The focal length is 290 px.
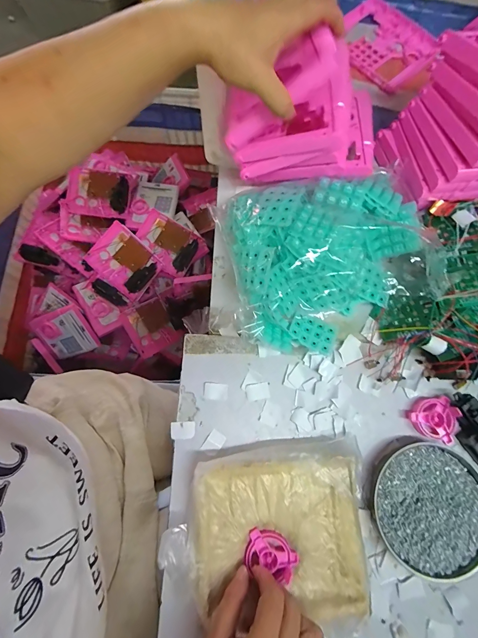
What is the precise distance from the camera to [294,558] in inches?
12.50

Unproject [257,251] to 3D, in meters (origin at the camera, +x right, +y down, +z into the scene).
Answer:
(0.021, -0.077, 0.335)

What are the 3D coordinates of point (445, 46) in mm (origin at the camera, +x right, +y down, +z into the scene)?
(233, -306, 328)

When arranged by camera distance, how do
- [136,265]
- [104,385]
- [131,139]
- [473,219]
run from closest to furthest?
1. [473,219]
2. [104,385]
3. [136,265]
4. [131,139]

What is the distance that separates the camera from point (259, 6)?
0.836ft

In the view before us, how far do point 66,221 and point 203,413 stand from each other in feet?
2.334

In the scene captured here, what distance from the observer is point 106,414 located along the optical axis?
42.9cm

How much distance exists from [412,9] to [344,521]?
85.4 centimetres

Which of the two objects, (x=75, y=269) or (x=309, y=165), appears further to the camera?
(x=75, y=269)

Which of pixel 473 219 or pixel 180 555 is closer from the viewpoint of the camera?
pixel 180 555

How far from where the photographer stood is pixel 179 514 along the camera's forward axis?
0.340 metres

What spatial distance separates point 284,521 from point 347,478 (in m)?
0.085

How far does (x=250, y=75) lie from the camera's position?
0.268m

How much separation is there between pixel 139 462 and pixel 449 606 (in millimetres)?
404

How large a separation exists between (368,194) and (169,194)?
66.2cm

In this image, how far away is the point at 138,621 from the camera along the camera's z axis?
362mm

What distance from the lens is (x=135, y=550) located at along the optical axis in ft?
1.244

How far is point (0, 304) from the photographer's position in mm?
805

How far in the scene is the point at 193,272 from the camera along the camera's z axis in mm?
831

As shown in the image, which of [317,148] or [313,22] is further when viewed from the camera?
[317,148]

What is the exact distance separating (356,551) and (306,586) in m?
0.064

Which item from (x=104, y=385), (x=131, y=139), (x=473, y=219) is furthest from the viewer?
(x=131, y=139)

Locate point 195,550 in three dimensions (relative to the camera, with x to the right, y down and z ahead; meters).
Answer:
(-0.045, 0.239, 0.304)
